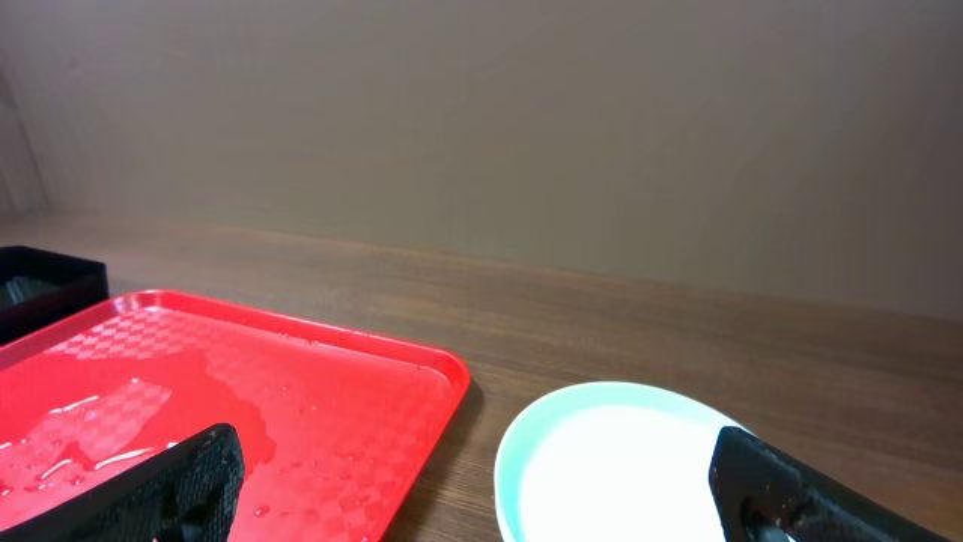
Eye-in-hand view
> The red tray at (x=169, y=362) right of the gripper? Write 1 for yes and 0 for no.
0
> How far should I advance the hand so its fingertips are level with the red tray? Answer in a sentence.
The fingertips would draw level with the red tray after a forward move of 11 inches.
